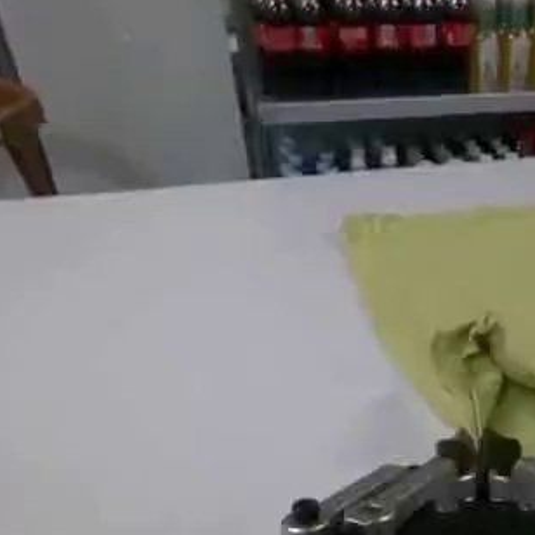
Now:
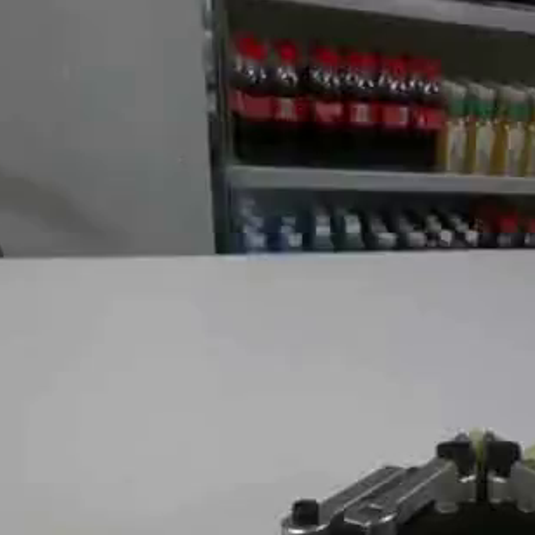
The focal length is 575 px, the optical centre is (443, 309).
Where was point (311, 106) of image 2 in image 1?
[335, 33]
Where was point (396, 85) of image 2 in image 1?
[422, 2]
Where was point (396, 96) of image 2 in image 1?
[423, 13]
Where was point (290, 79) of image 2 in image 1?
[311, 6]
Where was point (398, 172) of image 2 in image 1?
[430, 96]
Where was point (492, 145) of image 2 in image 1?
[528, 57]
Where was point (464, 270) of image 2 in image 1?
[474, 184]
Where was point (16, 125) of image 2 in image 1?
[62, 84]
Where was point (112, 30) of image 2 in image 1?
out of view
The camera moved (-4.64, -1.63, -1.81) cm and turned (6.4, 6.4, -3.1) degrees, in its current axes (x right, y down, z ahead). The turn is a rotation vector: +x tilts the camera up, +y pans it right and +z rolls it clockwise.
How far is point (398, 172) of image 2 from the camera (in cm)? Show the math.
In image 1: (430, 96)
Lens distortion: small
Without the rotation = (430, 96) rotated by (-6.4, -6.4, 3.1) degrees = (376, 163)
Shift in x = 376 - 398 = -22 px
Pixels from centre = 376 - 443 = -67 px
Depth = (focal length · move right - pixels from centre · move ahead) / shift = (575 · (-4.64) - (-67) · (-1.81)) / (-22) = (-2668 - 121.27) / (-22) = -2789.27 / (-22) = 126.8 cm
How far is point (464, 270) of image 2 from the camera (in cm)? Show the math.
In image 1: (474, 184)
Lens distortion: small
Without the rotation = (474, 184) rotated by (-6.4, -6.4, 3.1) degrees = (415, 250)
Shift in x = 415 - 464 = -49 px
Pixels from centre = 415 - 443 = -28 px
Depth = (focal length · move right - pixels from centre · move ahead) / shift = (575 · (-4.64) - (-28) · (-1.81)) / (-49) = (-2668 - 50.68) / (-49) = -2718.68 / (-49) = 55.5 cm
